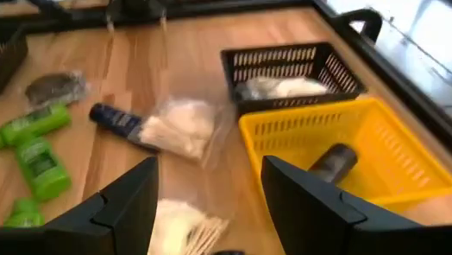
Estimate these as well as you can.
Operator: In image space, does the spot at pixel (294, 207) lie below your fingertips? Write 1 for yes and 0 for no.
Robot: 1.
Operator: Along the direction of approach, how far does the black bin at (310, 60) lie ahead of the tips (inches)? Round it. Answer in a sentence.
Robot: The approach depth from the fingertips to the black bin at (310, 60) is about 12 inches.
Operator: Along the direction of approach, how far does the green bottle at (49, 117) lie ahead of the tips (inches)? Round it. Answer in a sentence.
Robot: The approach depth from the fingertips to the green bottle at (49, 117) is about 9 inches.
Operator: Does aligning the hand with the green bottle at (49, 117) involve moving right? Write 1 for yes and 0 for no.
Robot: 0
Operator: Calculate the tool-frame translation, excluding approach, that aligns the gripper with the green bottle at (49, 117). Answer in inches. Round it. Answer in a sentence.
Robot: To line the gripper up with the green bottle at (49, 117) in its own frame, it should move 8 inches left and 3 inches down.
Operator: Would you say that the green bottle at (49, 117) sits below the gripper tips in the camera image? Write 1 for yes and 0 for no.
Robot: 0.
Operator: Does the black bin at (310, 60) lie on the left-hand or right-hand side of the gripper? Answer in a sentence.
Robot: For alignment with the black bin at (310, 60), the direction of travel is right.
